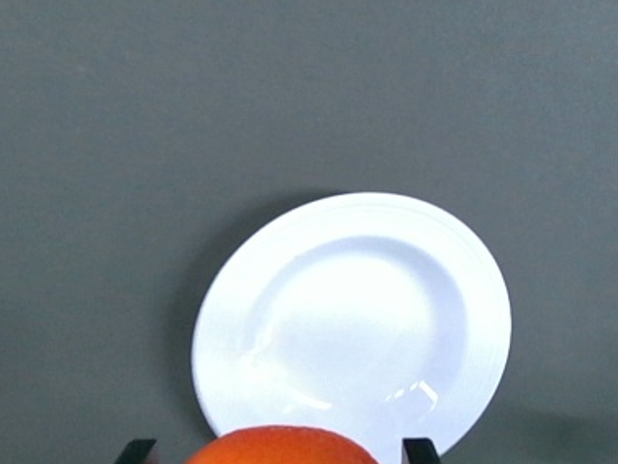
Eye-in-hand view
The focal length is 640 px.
### How far from the plate at (351, 322) is the point at (549, 345)?
6.7 inches

### For this image, determine the depth of the point at (238, 250).
15.6 inches

### Depth to the point at (508, 230), please.
18.3 inches

### Tell me the distance from the camera to the plate at (351, 322).
17.8 inches

### From the camera's point of view, which is nearer: the point at (212, 51) or the point at (489, 368)?
the point at (212, 51)

### i need the depth for the point at (549, 345)
19.6 inches

### Camera distance of the point at (281, 191)?
16.8 inches

### Are the camera and the point at (386, 425) less than 11 inches apart?
no

